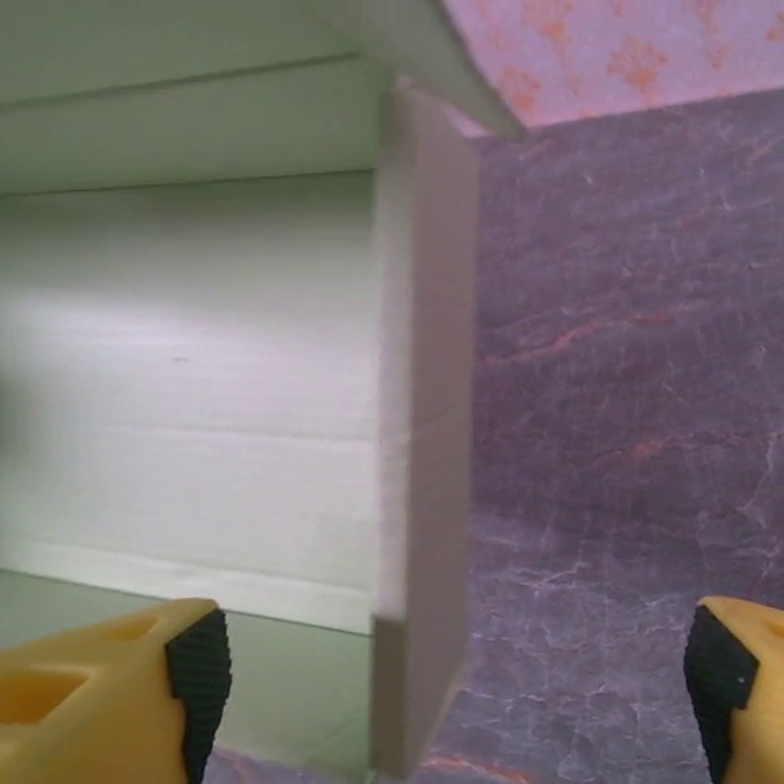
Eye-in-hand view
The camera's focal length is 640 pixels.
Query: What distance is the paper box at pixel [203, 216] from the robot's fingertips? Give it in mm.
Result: 107 millimetres.
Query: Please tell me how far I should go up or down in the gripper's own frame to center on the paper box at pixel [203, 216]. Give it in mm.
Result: Up by 44 millimetres.
